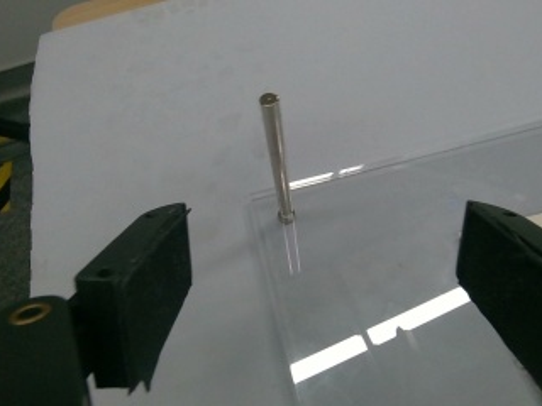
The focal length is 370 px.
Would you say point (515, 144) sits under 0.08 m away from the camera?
no
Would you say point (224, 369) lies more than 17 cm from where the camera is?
no
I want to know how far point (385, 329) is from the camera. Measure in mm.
The camera is 139 mm from point (385, 329).
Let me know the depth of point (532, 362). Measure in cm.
Roughly 7.1 cm from the viewpoint.
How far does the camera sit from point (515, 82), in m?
Roughly 0.205 m from the viewpoint.
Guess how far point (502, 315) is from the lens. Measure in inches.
It's 3.1 in away.
